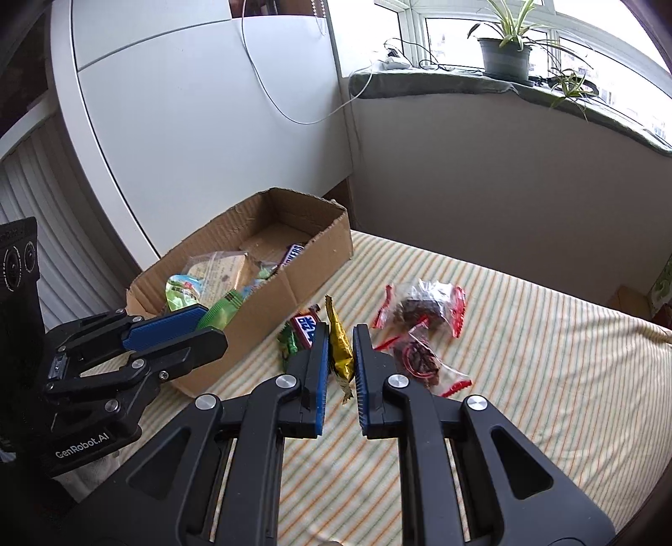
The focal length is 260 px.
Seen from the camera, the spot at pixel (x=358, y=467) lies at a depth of 15.2 cm.
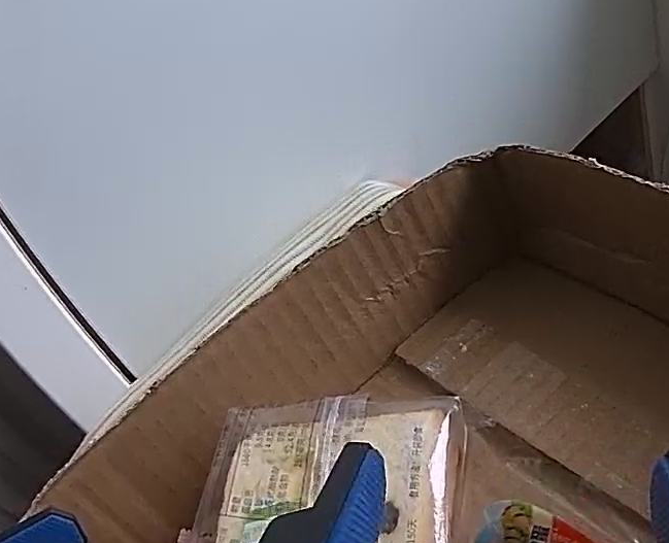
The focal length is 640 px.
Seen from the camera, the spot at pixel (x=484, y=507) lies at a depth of 20.4 cm.
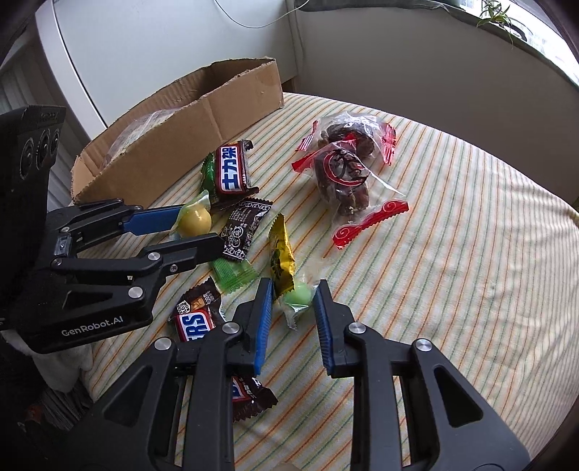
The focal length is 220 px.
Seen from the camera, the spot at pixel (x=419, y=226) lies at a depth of 13.9 cm.
